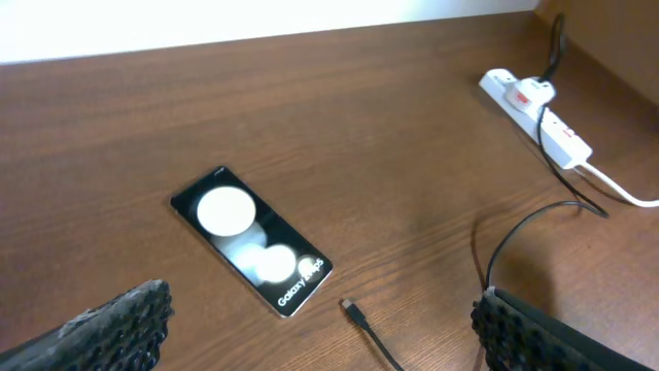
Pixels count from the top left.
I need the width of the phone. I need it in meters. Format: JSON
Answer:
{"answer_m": 0.067}
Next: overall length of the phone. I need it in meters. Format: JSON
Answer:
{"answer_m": 0.164}
